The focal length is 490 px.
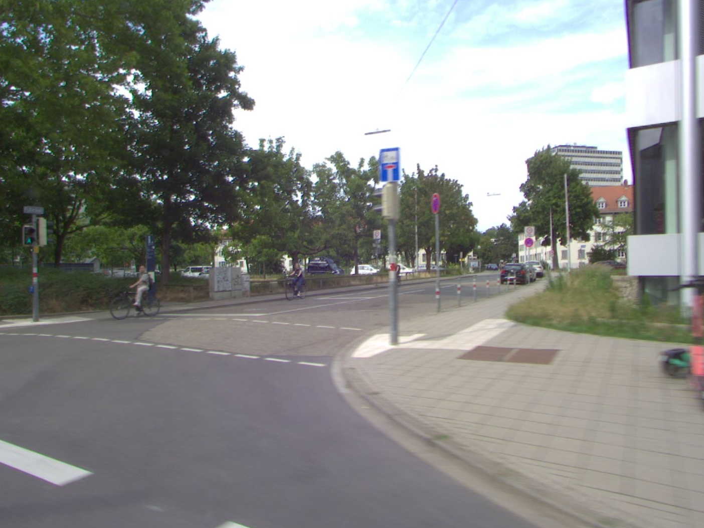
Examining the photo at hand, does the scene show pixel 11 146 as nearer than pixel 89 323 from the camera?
No

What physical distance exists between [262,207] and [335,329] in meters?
18.1

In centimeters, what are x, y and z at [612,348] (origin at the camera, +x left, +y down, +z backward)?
(-424, 133, -816)

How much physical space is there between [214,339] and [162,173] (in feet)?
47.2

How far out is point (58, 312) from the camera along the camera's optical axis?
16.7 metres

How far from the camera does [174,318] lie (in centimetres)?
1499

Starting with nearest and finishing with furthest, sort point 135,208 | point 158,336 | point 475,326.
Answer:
point 158,336
point 475,326
point 135,208

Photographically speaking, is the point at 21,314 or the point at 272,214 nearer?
the point at 21,314

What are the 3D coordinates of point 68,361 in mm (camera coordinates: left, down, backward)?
(4653, 1528, -7930)

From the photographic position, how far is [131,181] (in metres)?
21.1

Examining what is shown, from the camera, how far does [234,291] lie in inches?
944

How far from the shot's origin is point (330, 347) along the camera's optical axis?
968 cm

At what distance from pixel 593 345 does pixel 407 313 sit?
26.4 ft

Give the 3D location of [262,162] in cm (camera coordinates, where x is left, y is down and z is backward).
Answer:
(456, -497, -2503)

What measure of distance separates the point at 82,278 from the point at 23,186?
22.3 feet

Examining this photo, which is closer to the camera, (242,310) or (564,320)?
(564,320)

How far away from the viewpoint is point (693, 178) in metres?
10.9

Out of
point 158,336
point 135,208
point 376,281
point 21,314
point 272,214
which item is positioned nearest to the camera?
point 158,336

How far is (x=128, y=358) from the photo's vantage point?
324 inches

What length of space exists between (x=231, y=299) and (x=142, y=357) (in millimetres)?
15205

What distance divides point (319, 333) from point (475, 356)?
444 cm

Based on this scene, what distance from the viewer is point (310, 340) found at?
1036cm

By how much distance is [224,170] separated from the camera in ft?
75.0
